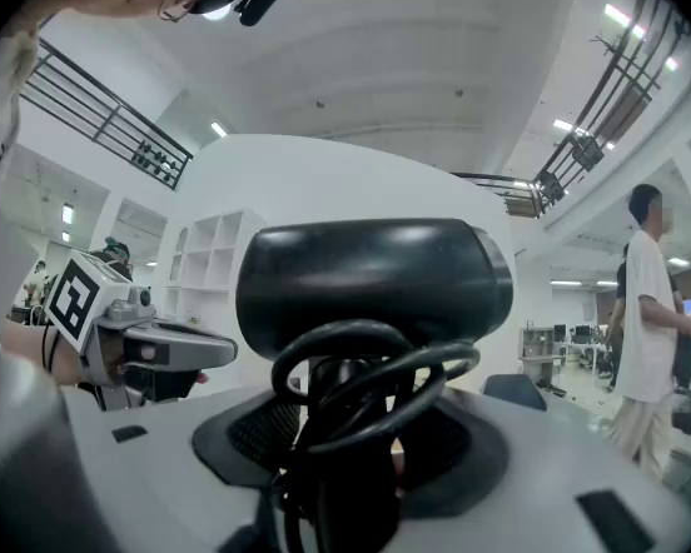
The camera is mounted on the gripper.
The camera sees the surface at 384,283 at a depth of 8 cm.
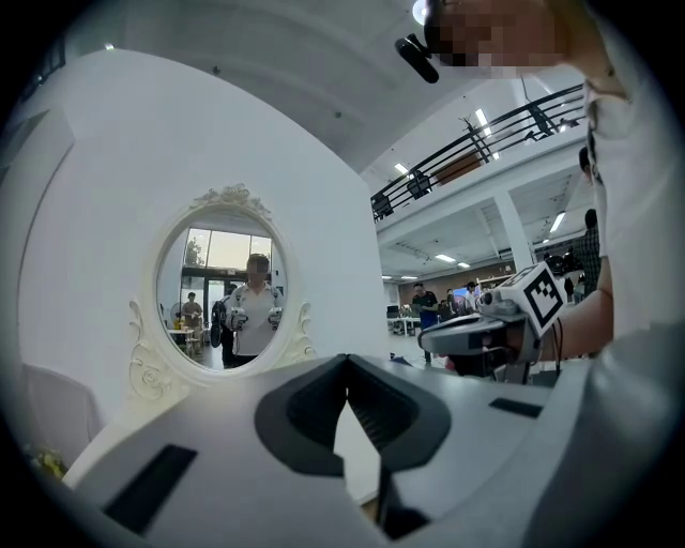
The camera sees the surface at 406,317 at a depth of 540 cm.
